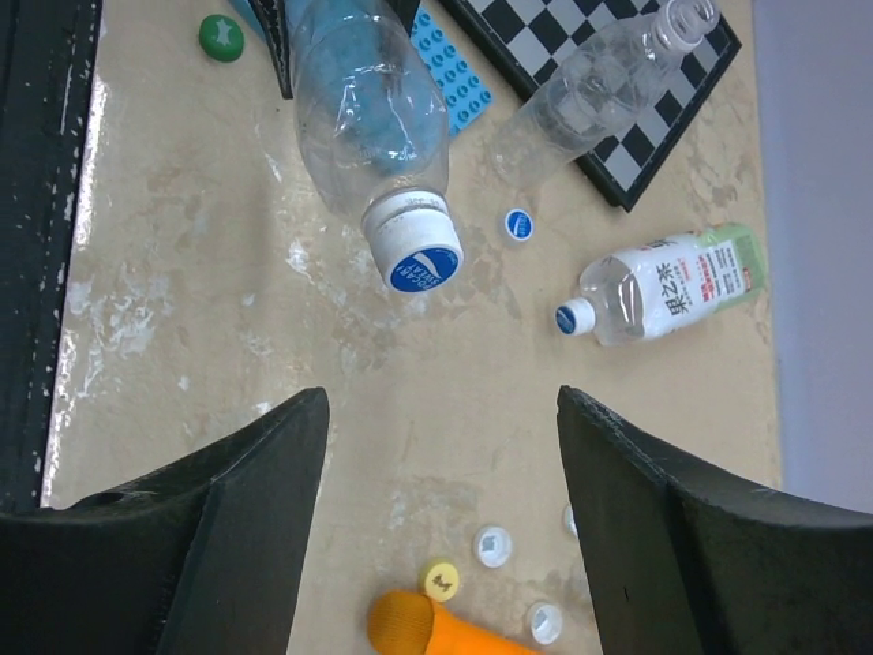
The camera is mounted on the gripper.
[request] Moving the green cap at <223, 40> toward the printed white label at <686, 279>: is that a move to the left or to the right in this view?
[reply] right
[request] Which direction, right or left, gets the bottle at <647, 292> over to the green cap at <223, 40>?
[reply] left
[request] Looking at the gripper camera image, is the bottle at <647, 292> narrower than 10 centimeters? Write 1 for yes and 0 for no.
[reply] 1
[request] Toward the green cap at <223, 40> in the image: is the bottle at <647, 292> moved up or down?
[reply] up
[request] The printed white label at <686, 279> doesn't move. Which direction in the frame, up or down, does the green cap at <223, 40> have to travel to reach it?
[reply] down
